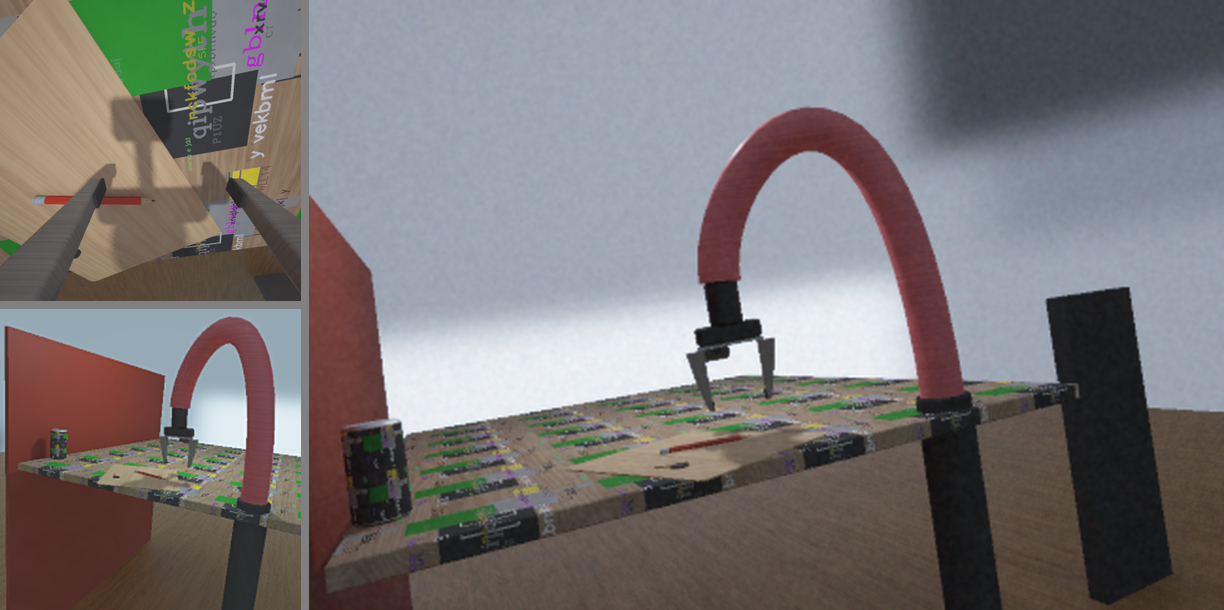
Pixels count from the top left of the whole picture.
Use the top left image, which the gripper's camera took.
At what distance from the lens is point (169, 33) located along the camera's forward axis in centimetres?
9.9

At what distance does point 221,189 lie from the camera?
16.9 cm

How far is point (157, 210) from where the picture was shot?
0.587ft

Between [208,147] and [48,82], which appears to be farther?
[208,147]

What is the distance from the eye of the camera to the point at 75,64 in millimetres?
104

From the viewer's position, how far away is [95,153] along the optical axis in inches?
5.45

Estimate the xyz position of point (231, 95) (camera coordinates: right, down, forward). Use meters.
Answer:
(0.072, -0.049, 0.120)

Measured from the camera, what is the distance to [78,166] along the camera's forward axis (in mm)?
145

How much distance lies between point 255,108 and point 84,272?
35.8 cm

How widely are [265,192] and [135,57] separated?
21.4 cm

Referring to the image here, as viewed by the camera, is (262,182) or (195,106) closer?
(195,106)

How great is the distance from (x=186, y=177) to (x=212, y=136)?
0.055 meters

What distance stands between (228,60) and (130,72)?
0.079 meters

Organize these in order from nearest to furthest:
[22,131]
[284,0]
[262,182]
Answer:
[284,0], [22,131], [262,182]

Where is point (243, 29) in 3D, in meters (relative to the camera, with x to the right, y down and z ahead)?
(0.069, -0.089, 0.100)

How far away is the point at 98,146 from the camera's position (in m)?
0.135

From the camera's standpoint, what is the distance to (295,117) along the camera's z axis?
13.1cm
